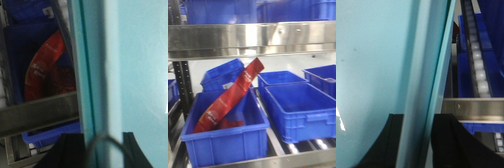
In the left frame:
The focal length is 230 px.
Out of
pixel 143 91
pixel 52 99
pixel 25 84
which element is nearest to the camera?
pixel 143 91

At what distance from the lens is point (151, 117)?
17.6 centimetres

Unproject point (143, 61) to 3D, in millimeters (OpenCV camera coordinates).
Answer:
(44, -16, 167)

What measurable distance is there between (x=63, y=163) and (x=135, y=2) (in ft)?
0.396

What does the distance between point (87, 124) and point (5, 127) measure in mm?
312

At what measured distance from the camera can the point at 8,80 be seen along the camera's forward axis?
401 millimetres

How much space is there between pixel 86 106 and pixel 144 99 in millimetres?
93

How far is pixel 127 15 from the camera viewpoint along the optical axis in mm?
161

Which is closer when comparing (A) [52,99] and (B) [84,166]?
(B) [84,166]

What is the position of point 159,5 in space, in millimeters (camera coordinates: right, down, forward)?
(54, -56, 160)

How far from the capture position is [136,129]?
17.9cm

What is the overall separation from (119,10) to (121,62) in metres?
0.035

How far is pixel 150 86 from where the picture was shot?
0.554 ft

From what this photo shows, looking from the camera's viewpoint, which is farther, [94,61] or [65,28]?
[65,28]

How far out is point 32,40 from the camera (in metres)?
0.958

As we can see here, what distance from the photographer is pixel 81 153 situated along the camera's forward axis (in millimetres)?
95

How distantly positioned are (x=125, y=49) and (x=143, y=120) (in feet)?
0.190

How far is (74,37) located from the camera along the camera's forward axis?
0.296ft

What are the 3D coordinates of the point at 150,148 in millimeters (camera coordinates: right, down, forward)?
(55, 53, 185)

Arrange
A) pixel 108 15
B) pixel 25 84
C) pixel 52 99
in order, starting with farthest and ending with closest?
pixel 25 84 > pixel 52 99 > pixel 108 15

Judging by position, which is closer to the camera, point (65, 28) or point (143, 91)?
point (143, 91)

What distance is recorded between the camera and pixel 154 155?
0.188 metres

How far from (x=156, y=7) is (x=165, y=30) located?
0.73 inches
